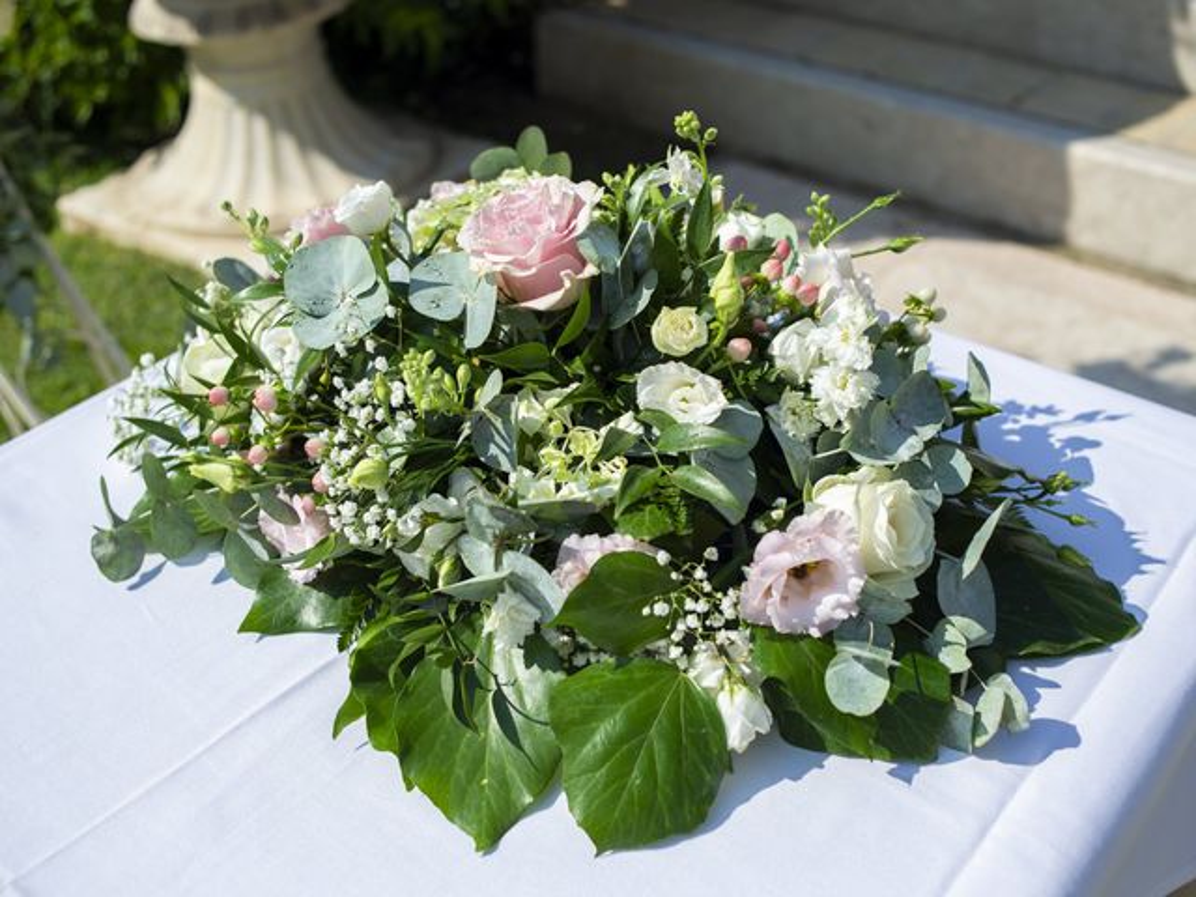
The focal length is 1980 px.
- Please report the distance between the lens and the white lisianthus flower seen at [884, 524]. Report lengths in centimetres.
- 94.0 cm
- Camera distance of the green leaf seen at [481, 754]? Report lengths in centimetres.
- 96.4 cm
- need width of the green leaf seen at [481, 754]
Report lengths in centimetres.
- 10.0 cm
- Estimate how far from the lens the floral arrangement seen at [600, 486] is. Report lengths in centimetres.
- 95.0 cm
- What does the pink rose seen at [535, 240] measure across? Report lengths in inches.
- 2.6 in
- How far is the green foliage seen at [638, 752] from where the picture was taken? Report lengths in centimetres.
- 93.0 cm
